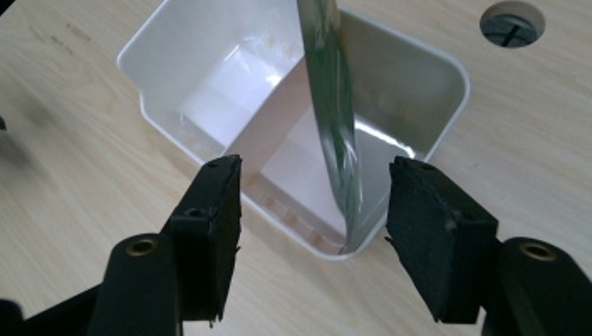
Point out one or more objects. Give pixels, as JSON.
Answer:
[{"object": "pouch", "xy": [329, 88]}]

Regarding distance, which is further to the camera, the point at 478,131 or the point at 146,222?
the point at 146,222

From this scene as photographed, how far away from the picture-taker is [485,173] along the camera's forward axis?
28.3 cm

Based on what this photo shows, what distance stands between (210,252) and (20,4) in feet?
1.904

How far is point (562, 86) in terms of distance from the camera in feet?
0.949

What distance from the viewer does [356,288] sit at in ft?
0.916

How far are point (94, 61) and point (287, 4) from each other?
0.255 m

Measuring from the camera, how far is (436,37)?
1.061ft

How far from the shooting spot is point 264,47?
0.354 m

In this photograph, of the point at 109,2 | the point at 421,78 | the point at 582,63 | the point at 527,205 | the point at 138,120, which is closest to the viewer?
the point at 421,78

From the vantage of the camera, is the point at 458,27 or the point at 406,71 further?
the point at 458,27

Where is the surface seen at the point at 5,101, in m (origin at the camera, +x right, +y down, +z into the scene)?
(-0.350, -0.080, 0.419)

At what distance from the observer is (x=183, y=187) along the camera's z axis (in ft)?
1.096

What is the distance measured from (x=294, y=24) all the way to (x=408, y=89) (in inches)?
4.41

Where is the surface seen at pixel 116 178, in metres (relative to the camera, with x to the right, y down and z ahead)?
(-0.177, 0.011, 0.352)

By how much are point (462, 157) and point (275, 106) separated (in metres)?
0.151

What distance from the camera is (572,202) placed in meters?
0.266

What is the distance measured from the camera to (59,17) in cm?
44.0
